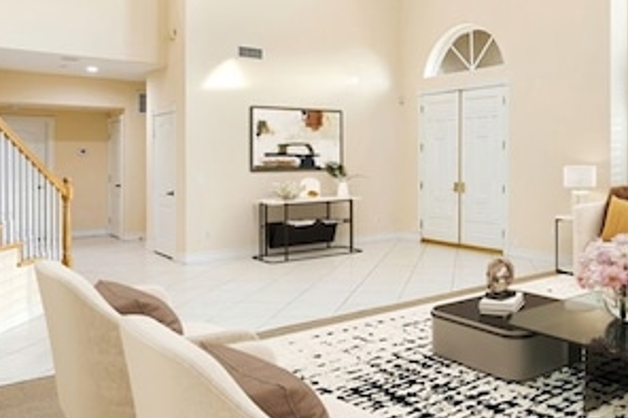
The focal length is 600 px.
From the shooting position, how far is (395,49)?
9.33m

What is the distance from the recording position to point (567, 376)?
126 inches

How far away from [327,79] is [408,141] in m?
1.58

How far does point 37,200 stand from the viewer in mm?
5834

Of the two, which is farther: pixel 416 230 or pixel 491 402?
pixel 416 230

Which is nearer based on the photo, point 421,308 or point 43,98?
point 421,308

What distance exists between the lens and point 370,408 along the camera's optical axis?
3.06 meters

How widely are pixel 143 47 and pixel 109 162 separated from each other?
364 centimetres

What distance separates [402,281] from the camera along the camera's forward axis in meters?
6.24

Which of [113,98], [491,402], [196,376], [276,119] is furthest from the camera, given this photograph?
[113,98]

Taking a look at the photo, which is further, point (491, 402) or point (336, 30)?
point (336, 30)

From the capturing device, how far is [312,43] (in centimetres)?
862

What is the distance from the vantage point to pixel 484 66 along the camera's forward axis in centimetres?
795

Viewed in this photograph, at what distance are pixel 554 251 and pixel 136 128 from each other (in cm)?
710

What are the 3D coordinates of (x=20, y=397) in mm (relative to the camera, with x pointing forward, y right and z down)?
(3680, -1486, 985)

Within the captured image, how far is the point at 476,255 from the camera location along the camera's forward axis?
7.72 meters

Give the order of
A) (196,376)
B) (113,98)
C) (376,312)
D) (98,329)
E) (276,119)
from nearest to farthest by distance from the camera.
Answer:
(196,376) < (98,329) < (376,312) < (276,119) < (113,98)

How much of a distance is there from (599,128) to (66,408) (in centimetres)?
569

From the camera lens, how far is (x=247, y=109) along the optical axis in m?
8.21

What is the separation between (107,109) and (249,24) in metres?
3.69

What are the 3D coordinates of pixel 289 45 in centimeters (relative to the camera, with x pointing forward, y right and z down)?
(844, -27, -226)

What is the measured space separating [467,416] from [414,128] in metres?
6.73

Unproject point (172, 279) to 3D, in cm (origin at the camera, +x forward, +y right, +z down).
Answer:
(696, -141, 73)
